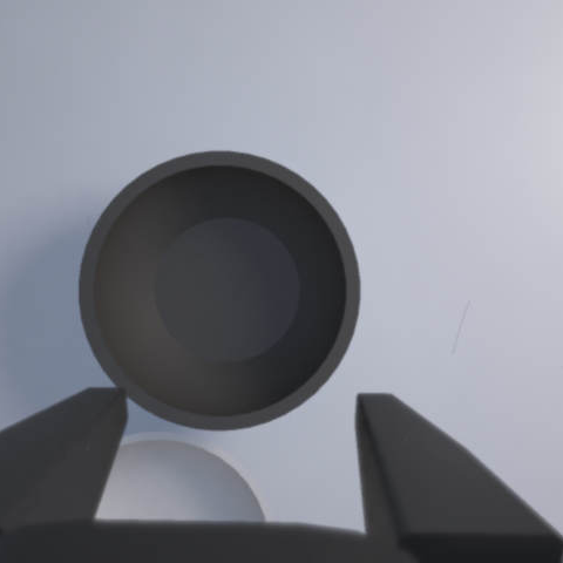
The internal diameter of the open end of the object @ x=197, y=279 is 0.087 metres.
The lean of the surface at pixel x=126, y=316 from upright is 33 degrees.
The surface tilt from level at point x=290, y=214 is 57 degrees.
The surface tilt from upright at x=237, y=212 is 47 degrees.
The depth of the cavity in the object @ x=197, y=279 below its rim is 0.029 metres.
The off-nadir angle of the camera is 1 degree.
